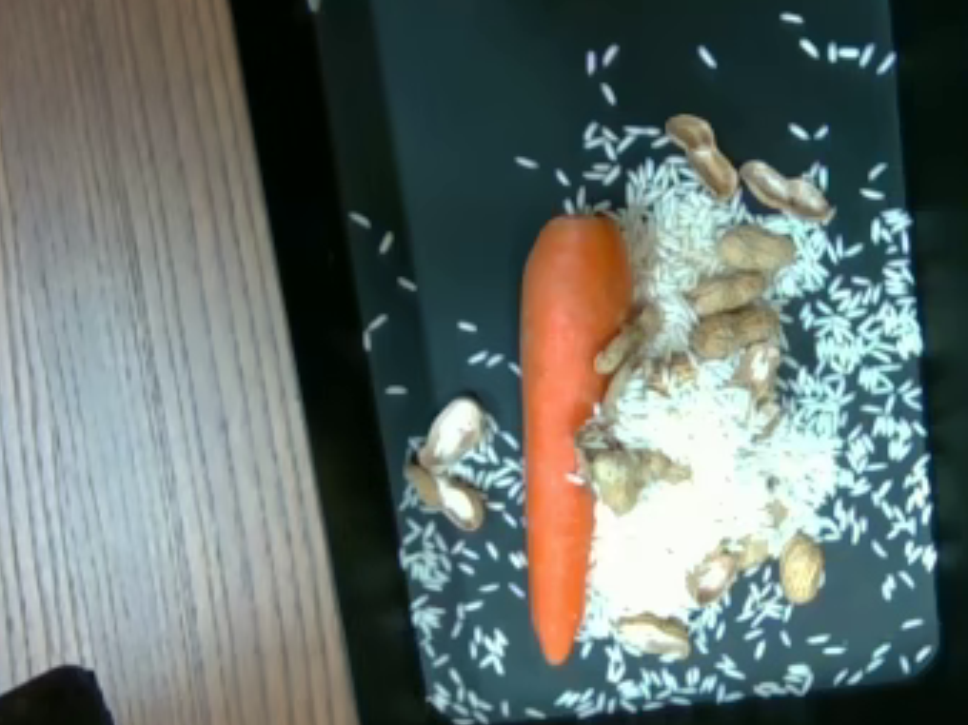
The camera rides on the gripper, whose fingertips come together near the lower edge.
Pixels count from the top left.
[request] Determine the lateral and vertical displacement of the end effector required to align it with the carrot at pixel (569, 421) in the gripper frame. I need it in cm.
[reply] Go 0.5 cm to the right and 5.0 cm down.
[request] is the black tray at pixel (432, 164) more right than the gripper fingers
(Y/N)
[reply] N.
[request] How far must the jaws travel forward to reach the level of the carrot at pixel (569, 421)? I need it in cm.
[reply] Roughly 16.1 cm ahead of the tips.
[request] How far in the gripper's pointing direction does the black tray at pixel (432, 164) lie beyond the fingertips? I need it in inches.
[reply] About 8.2 in, forward only.
